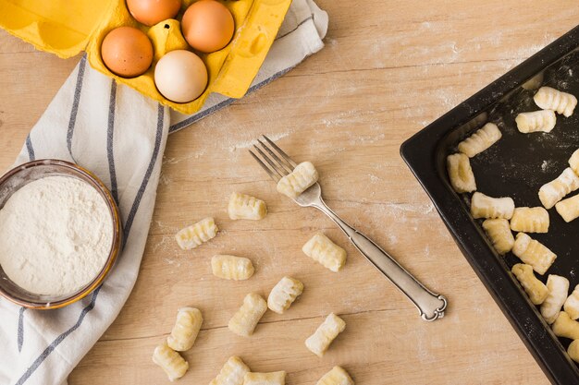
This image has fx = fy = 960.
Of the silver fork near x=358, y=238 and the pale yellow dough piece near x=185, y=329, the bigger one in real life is the silver fork.
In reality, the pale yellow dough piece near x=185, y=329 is 0.020 metres wide.
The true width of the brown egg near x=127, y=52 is 0.042 metres.
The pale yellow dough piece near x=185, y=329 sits 0.788 metres from the camera.
